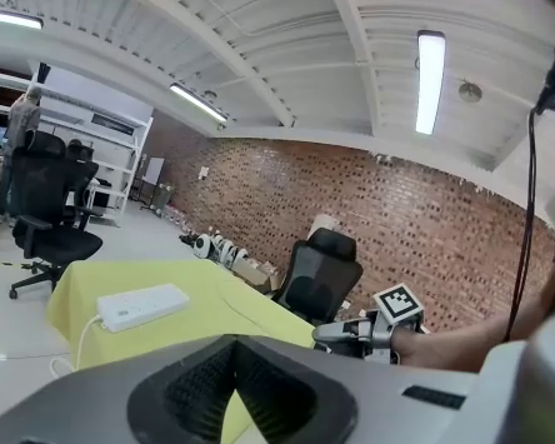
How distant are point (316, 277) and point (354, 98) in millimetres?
2400

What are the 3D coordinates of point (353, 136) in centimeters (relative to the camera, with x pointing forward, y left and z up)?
(278.1, -115.6, 127.0)

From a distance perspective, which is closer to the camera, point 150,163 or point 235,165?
point 235,165

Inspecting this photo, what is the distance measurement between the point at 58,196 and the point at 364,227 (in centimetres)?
326.0

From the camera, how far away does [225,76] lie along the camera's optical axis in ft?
8.394

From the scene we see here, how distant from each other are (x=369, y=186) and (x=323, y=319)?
201.9 centimetres

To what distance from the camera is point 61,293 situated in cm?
31.4

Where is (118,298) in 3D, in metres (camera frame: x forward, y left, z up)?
(0.292, 0.338, -0.161)

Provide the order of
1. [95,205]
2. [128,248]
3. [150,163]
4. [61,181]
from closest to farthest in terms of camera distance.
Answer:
[61,181]
[128,248]
[95,205]
[150,163]

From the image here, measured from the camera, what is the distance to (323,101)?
2.661 metres

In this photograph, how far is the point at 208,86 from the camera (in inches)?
114.53

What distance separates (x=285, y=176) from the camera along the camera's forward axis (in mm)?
3204

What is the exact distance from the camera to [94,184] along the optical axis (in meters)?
1.759

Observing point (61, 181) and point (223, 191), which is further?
point (223, 191)

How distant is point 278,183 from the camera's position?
3.252 meters

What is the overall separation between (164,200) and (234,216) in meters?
2.441

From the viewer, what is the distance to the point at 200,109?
3709 millimetres
